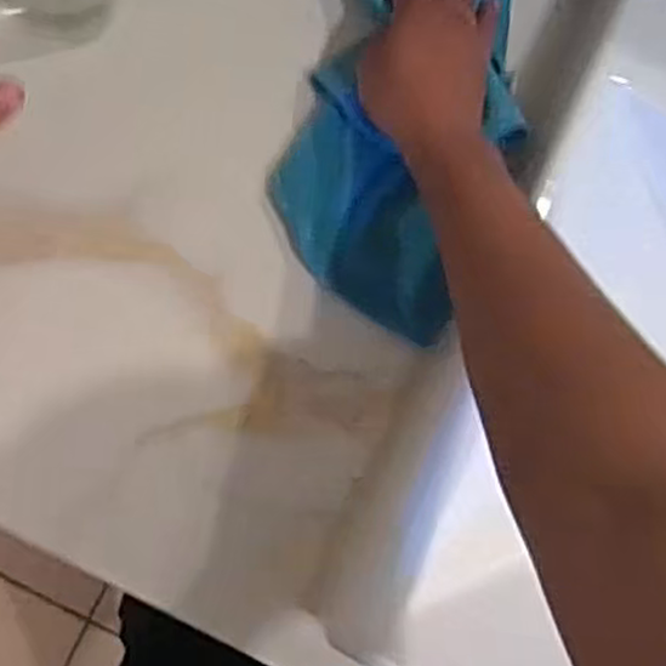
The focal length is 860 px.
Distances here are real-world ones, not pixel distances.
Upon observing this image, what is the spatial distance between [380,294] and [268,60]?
16.5cm

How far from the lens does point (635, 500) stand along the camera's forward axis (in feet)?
1.101

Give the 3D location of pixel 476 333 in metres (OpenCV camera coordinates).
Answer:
(0.065, -0.001, 0.410)

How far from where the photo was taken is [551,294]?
389 millimetres

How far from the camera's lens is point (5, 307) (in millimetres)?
509

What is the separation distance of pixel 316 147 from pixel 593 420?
0.829ft

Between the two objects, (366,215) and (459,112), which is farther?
(366,215)

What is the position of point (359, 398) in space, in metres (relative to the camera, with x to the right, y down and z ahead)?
(0.015, 0.039, 0.535)

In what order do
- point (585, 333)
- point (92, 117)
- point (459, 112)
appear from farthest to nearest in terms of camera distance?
point (92, 117) → point (459, 112) → point (585, 333)

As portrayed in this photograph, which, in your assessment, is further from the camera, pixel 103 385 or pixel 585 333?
pixel 103 385

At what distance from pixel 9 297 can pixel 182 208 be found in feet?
0.394

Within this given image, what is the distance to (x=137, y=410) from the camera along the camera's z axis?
1.688ft

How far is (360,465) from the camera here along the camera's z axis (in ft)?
1.746

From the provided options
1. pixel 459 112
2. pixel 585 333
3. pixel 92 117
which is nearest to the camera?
pixel 585 333

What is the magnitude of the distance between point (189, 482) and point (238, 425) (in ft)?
0.144

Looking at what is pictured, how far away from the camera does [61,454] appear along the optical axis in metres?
0.505

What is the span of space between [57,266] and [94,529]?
0.159 meters

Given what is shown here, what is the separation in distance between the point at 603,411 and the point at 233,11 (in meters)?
0.337

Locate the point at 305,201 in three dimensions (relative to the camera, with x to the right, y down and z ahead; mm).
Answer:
(-18, -81, 527)

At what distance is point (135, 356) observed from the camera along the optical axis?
520mm

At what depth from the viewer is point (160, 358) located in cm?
52.0

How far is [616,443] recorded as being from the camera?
0.350m
